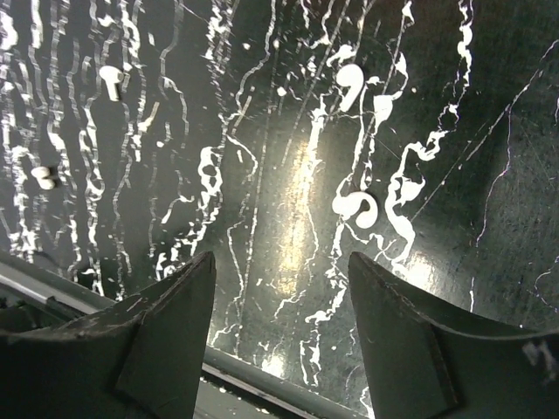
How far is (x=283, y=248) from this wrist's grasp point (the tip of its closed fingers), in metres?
0.15

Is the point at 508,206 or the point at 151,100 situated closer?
the point at 508,206

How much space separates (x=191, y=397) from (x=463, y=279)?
205 mm

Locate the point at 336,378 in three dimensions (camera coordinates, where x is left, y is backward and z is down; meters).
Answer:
(-0.047, -0.299, 0.145)

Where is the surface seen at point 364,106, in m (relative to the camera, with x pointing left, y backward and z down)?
(-0.059, -0.247, -0.077)

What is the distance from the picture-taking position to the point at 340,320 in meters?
0.29

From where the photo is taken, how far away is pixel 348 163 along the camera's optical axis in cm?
25.9

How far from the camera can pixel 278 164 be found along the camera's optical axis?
284 mm

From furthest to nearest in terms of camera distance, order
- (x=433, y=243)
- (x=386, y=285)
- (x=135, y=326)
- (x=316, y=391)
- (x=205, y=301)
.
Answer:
(x=316, y=391) → (x=433, y=243) → (x=205, y=301) → (x=386, y=285) → (x=135, y=326)

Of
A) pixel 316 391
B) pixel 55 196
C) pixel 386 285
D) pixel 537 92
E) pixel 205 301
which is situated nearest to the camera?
pixel 386 285

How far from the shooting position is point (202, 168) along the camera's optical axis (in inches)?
12.45

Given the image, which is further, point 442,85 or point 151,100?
point 151,100

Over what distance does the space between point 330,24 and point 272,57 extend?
1.96 inches

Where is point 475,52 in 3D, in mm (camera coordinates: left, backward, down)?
(-121, -213, -101)

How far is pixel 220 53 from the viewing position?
28.7cm

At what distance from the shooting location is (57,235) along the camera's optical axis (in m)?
0.43

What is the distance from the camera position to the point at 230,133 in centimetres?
29.7

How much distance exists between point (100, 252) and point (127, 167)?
118mm

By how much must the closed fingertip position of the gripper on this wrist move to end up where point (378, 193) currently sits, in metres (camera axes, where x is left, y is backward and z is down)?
(-0.073, -0.105, -0.034)

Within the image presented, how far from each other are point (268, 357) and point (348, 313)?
9.7 cm

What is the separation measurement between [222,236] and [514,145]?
0.785 ft

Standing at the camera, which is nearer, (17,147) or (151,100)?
(151,100)

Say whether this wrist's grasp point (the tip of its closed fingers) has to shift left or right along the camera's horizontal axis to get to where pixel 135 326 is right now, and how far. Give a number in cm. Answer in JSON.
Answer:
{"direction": "left", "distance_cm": 2.9}

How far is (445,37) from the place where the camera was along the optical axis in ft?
0.72

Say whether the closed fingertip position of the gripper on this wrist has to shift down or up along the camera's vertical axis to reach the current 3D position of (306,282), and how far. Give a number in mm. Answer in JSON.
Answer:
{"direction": "down", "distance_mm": 40}

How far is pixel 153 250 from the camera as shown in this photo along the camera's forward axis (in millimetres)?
363

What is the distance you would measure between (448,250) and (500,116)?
0.309 feet
